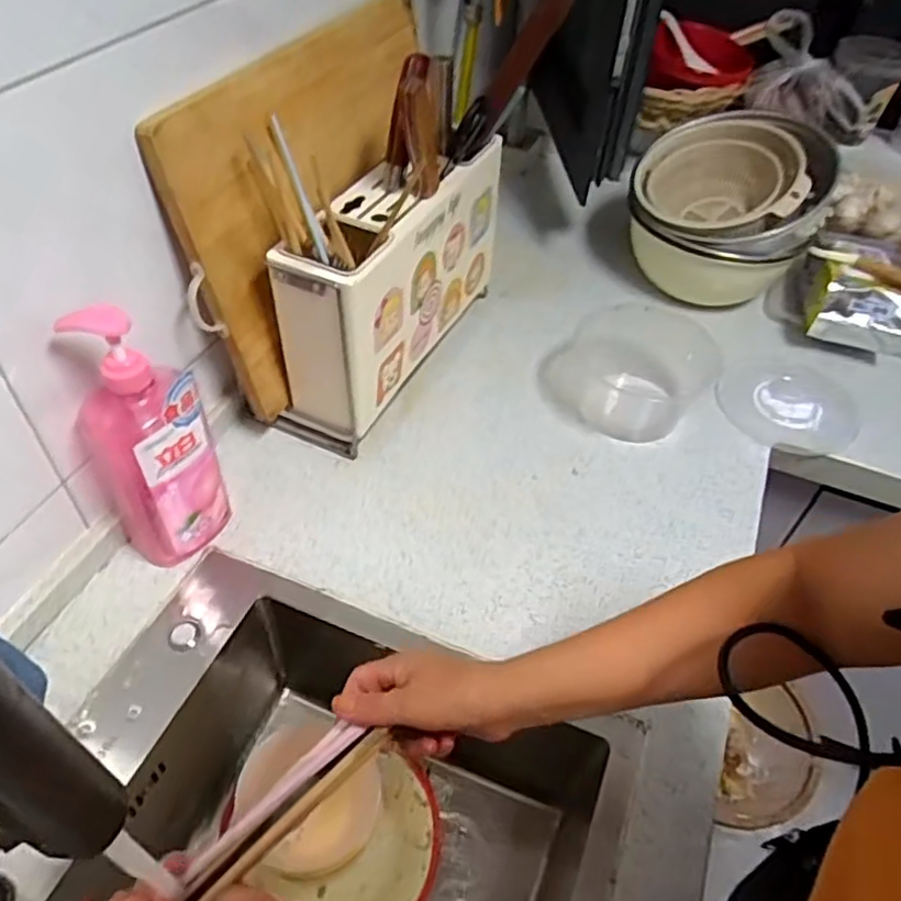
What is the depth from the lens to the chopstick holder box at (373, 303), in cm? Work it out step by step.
Opposite edges: (500, 155), (281, 417)
True size parallel to the image plane ≈ 40.1 cm
Apparent size = √((500 − 281)² + (417 − 155)²) = 341 px
Focal length ≈ 710 px
Distance from the camera = focal length × true size ÷ apparent size = 710 × 40.1 ÷ 341 = 83.5 cm
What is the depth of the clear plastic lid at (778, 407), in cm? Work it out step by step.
Opposite edges: (716, 394), (860, 422)
True size parallel to the image plane ≈ 18.7 cm
Apparent size = √((860 − 716)² + (422 − 394)²) = 147 px
Distance from the camera = focal length × true size ÷ apparent size = 710 × 18.7 ÷ 147 = 90.3 cm
